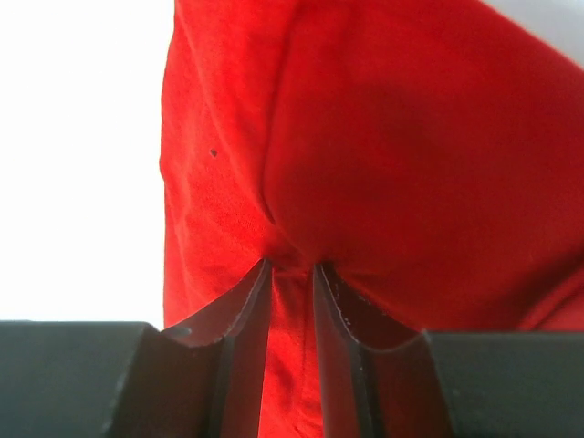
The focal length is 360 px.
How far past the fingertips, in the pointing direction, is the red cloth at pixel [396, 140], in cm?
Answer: Around 1.8 cm
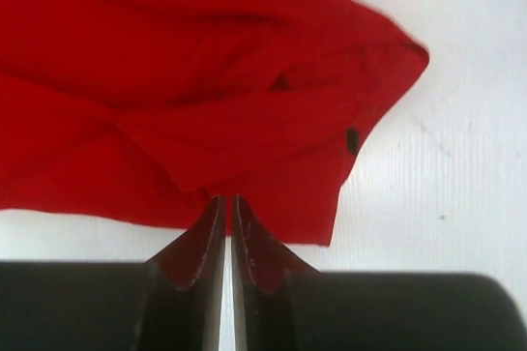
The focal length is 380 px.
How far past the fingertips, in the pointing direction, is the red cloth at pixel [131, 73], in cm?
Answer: Around 15.9 cm
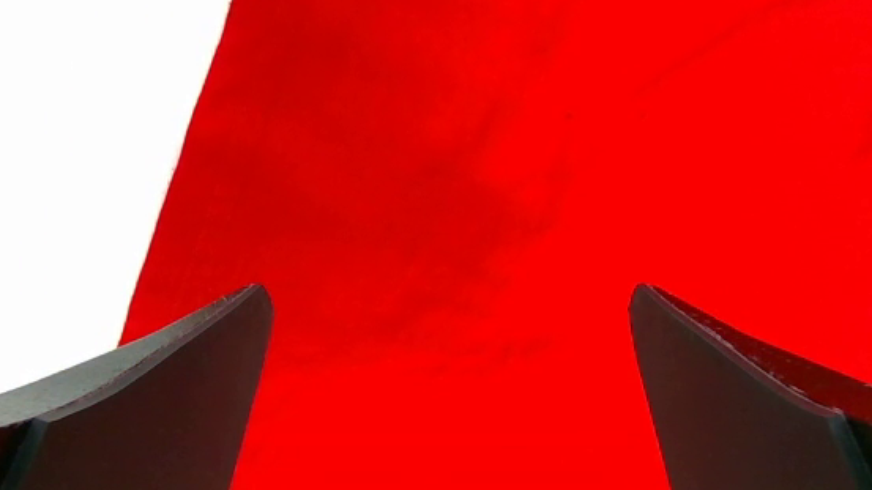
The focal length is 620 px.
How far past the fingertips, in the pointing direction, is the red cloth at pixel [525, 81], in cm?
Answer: Around 9.0 cm
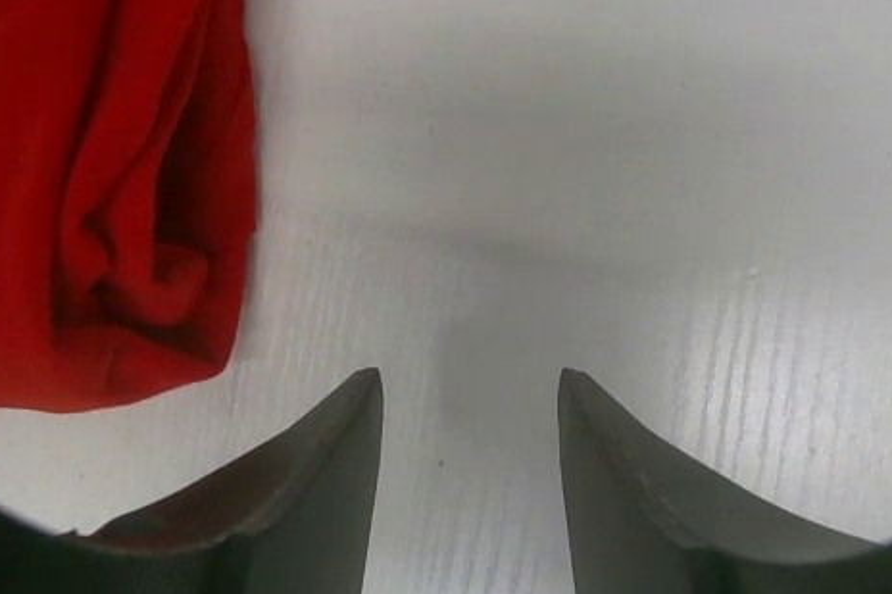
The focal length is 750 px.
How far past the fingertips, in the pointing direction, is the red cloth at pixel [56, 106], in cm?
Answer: Around 4.7 cm
